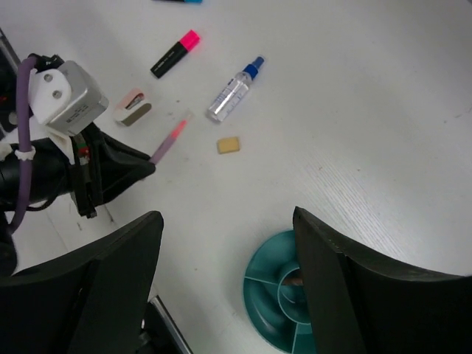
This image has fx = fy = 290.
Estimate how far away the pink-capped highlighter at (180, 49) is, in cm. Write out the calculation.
Real span ~ 10.4 cm
Endpoints: (154, 74), (197, 34)
Apparent span = sqrt((197 - 154)**2 + (74 - 34)**2) = 59 px
Distance from the camera = focal length * real span / apparent span = 290 * 10.4 / 59 = 51.1 cm
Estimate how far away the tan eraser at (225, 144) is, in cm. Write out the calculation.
Real span ~ 3.5 cm
Endpoints: (218, 146), (239, 143)
Apparent span = sqrt((239 - 218)**2 + (146 - 143)**2) = 21 px
Distance from the camera = focal length * real span / apparent span = 290 * 3.5 / 21 = 48.3 cm
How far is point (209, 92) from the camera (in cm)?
50.9
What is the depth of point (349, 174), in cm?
45.5
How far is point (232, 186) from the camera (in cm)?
47.5
